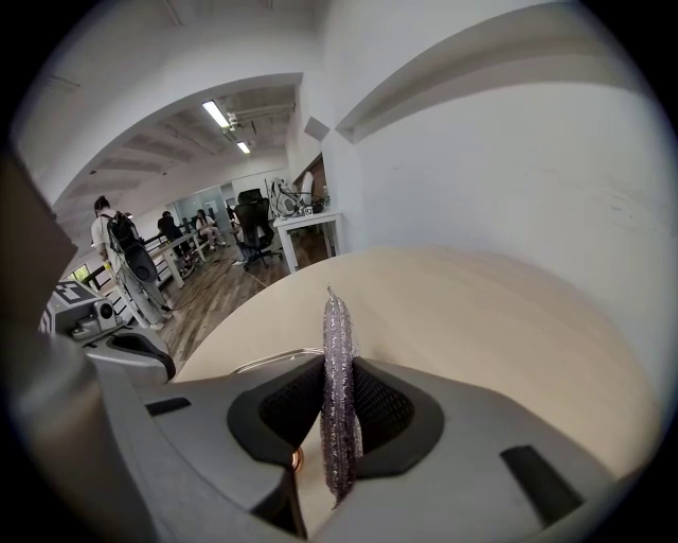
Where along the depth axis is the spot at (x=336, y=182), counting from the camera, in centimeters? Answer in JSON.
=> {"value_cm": 135.8}
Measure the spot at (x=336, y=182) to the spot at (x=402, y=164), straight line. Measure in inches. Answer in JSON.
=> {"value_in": 28.5}
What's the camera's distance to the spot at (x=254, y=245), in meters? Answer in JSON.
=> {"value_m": 2.217}
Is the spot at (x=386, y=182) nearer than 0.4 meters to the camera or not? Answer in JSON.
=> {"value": false}
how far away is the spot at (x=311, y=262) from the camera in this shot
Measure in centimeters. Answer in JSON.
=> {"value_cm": 238.1}
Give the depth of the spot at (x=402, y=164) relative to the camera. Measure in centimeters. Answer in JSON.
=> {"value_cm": 78.7}
